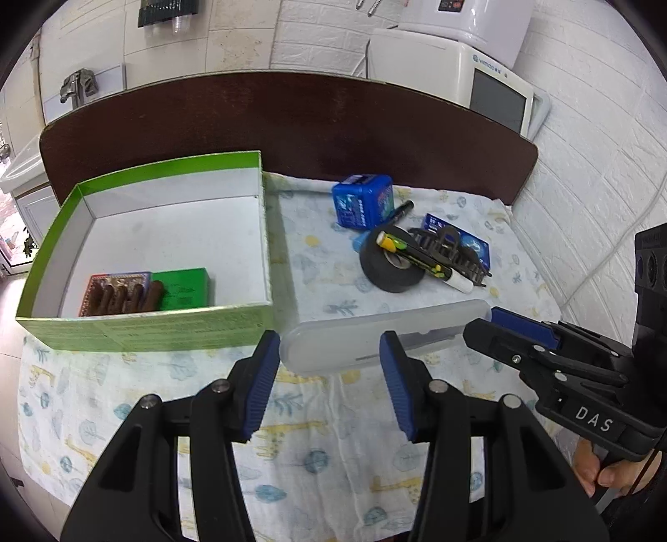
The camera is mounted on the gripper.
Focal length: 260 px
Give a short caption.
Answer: Two black grippers work above a cloth-covered table of small household items.
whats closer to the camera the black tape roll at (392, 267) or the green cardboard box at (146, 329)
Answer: The green cardboard box
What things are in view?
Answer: Grippers, open box, plastic case, blue packs, black tape roll, hair clip, patterned cloth, dark board
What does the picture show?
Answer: Black gripper jaws reach over a patterned cloth holding an open green-and-white box, a clear plastic case and a pile of small items, with a second gripper at the right.
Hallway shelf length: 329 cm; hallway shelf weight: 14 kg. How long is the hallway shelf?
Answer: 329 cm
